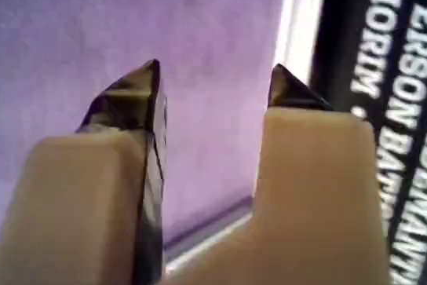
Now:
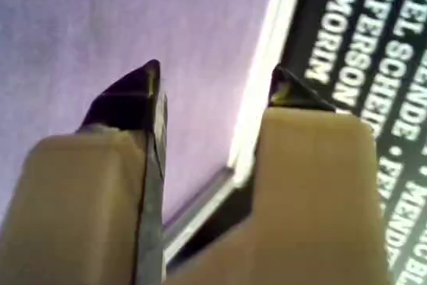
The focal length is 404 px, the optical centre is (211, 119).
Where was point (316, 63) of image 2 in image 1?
[363, 73]
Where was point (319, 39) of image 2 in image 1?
[363, 41]
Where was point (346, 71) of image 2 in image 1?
[401, 81]
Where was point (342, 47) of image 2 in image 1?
[393, 50]
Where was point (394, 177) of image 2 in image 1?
out of view
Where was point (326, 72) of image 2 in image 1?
[377, 84]
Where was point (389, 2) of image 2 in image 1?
out of view
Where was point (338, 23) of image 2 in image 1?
[386, 20]
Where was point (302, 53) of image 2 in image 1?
[347, 59]
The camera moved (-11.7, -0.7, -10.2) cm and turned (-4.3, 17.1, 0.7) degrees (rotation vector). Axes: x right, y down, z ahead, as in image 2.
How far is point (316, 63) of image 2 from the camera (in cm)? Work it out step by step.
Match in image 1: (363, 73)
Lens distortion: small
Corrected for the turn = (363, 73) rotated by (4.3, -17.1, -0.7) degrees = (236, 45)
Shift in x = 236 - 316 = -80 px
Pixels from centre = 236 - 211 = 25 px
Depth = (focal length * move right - pixels from centre * move ahead) / shift = (404 * (-11.7) - 25 * (-10.2)) / (-80) = (-4726.8 - (-255)) / (-80) = -4471.8 / (-80) = 55.9 cm
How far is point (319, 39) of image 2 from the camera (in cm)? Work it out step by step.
Match in image 1: (363, 41)
Lens distortion: small
Corrected for the turn = (363, 41) rotated by (4.3, -17.1, -0.7) degrees = (236, 14)
Shift in x = 236 - 319 = -83 px
Pixels from centre = 236 - 211 = 25 px
Depth = (focal length * move right - pixels from centre * move ahead) / shift = (404 * (-11.7) - 25 * (-10.2)) / (-83) = (-4726.8 - (-255)) / (-83) = -4471.8 / (-83) = 53.9 cm
